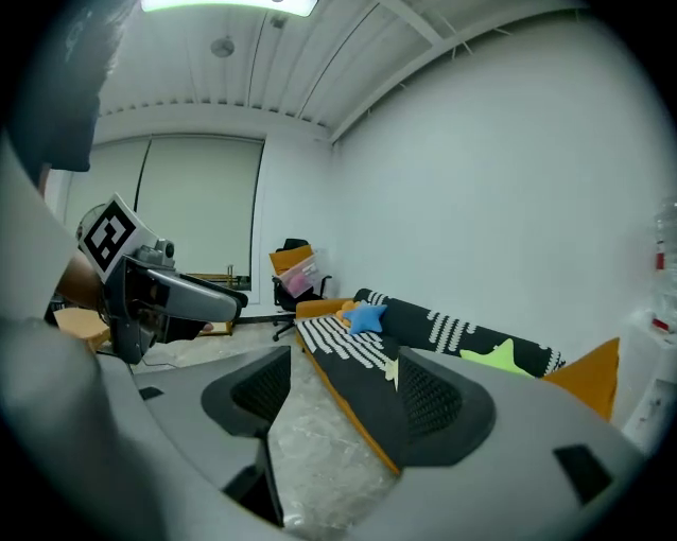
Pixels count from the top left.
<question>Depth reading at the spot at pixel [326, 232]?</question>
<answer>7.1 feet</answer>
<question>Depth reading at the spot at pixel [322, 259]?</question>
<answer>5.8 feet</answer>
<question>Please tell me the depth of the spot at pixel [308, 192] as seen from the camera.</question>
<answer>6.6 feet</answer>
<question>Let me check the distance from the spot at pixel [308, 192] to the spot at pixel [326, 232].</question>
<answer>2.0 feet</answer>
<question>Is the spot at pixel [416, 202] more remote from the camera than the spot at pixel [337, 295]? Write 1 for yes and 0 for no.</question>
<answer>0</answer>
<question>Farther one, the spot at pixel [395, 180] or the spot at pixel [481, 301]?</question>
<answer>the spot at pixel [395, 180]</answer>
